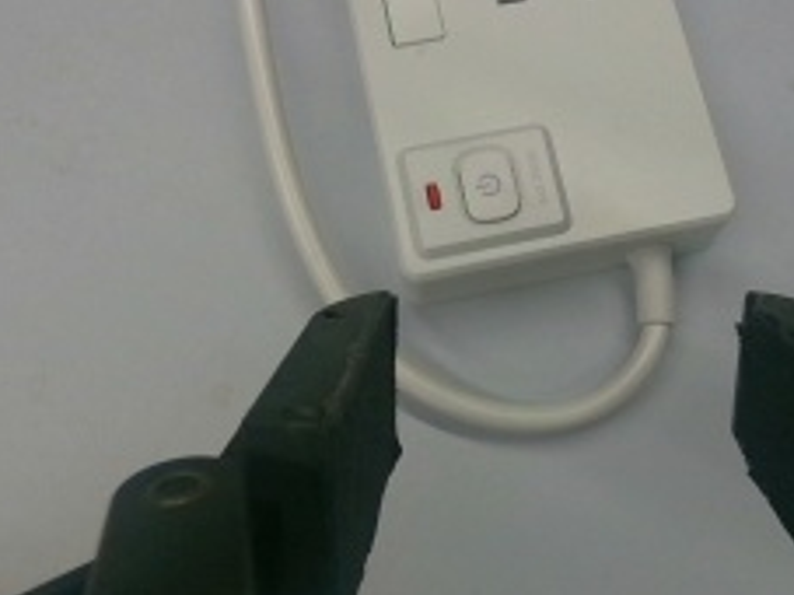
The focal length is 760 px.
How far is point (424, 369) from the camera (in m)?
0.199
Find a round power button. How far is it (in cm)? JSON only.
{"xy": [487, 187], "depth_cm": 18.3}
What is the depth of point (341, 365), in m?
0.083
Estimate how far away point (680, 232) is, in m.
0.188
